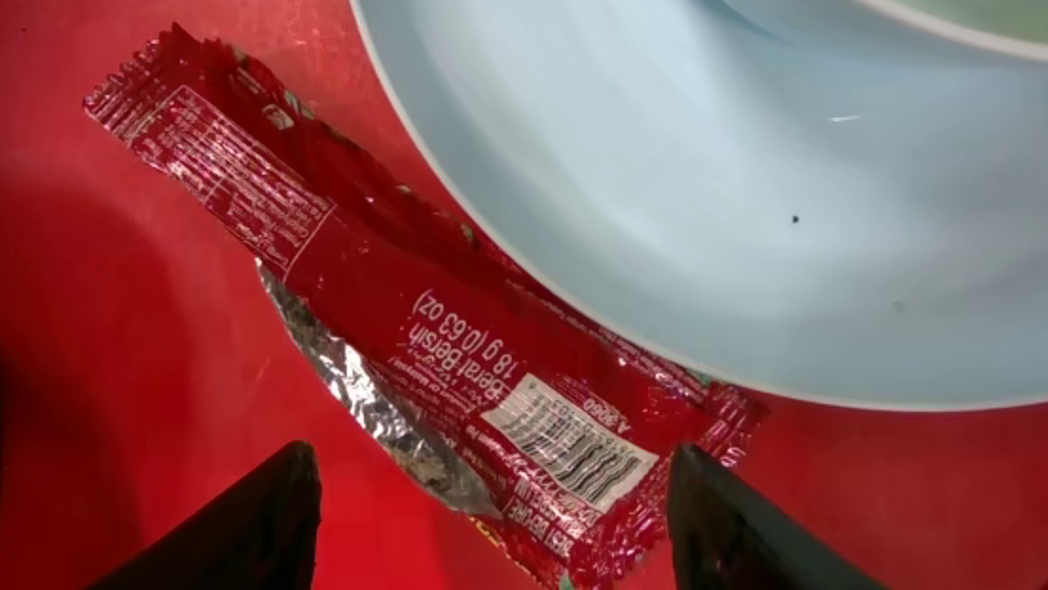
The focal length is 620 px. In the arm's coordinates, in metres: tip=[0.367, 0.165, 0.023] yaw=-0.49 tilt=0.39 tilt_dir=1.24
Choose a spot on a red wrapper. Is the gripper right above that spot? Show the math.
Red wrapper: pixel (560, 408)
Where the gripper would land: (498, 431)
Error right in the image ≈ 0.011 m
Error up in the image ≈ 0.005 m
Image right, in the arm's axes = (cos(yaw), sin(yaw)) = (cos(-0.49), sin(-0.49)) = (0.882, -0.471)
Image up, in the arm's axes = (-sin(yaw), cos(yaw)) = (0.471, 0.882)
Move = error right × image right + error up × image up = 0.011 × (0.882, -0.471) + 0.005 × (0.471, 0.882) = (0.012, -0.001) m
Goal = tip + move = (0.367, 0.165) + (0.012, -0.001) = (0.379, 0.164) m
Distance to move = √(0.012² + (-0.001)²) = 0.012 m
Lined up (within 0.02 m)? 0.012 < 0.02, so yes
